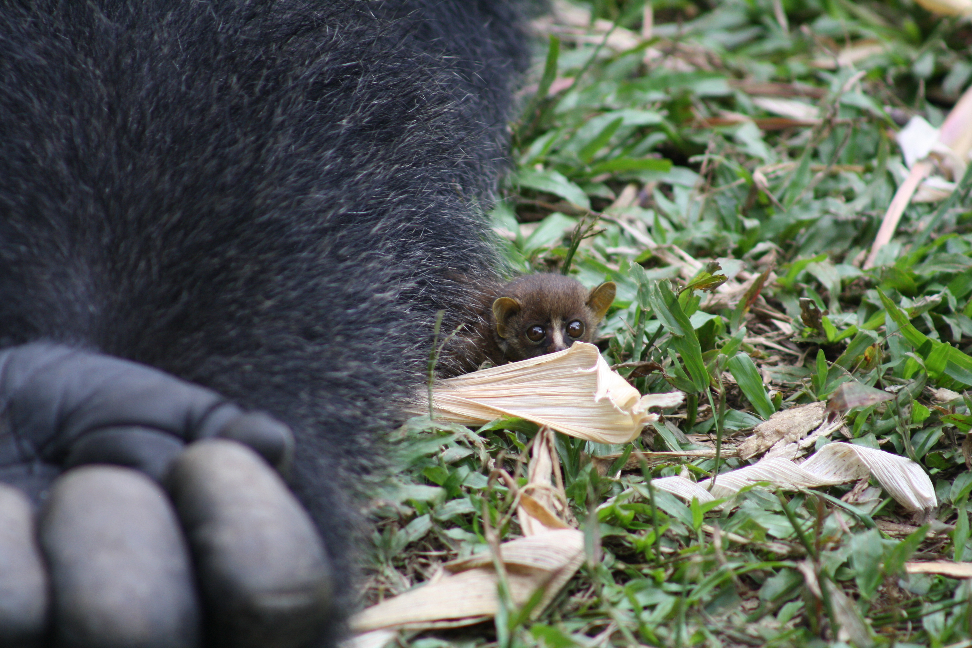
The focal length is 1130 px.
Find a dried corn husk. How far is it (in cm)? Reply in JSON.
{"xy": [818, 476], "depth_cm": 57.8}
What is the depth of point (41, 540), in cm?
40.6
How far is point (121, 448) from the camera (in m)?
0.431
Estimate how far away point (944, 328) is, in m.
0.702
